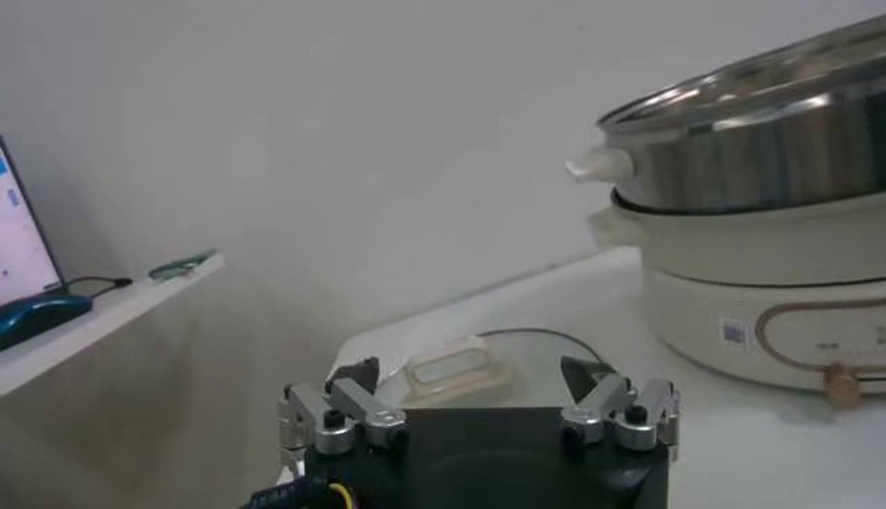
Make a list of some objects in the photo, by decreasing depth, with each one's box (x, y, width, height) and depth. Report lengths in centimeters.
laptop: [0, 137, 65, 170]; 64.9 cm
blue computer mouse: [0, 293, 93, 57]; 44.4 cm
beige plastic handle: [588, 206, 60, 40]; 40.4 cm
beige plastic handle: [566, 145, 68, 38]; 37.1 cm
white electric cooking pot: [590, 194, 296, 92]; 26.9 cm

